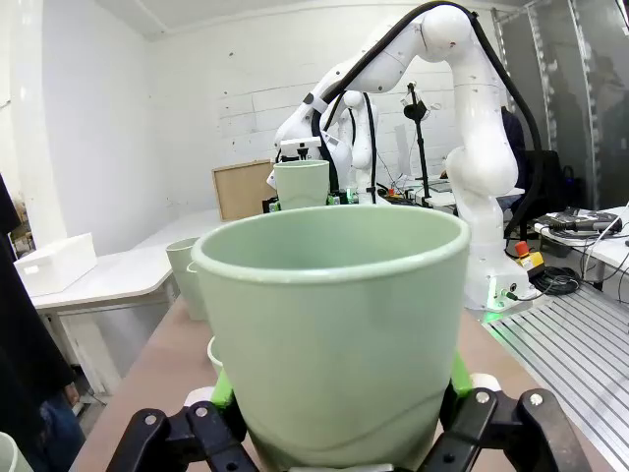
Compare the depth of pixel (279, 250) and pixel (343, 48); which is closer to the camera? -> pixel (279, 250)
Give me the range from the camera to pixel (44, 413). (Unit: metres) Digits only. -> 0.4
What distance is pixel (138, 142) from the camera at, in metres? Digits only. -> 2.7
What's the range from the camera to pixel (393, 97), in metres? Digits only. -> 3.1
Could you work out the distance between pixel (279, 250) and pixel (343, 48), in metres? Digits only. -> 3.8
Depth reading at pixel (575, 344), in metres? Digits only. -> 0.6
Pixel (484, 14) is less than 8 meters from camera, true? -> yes
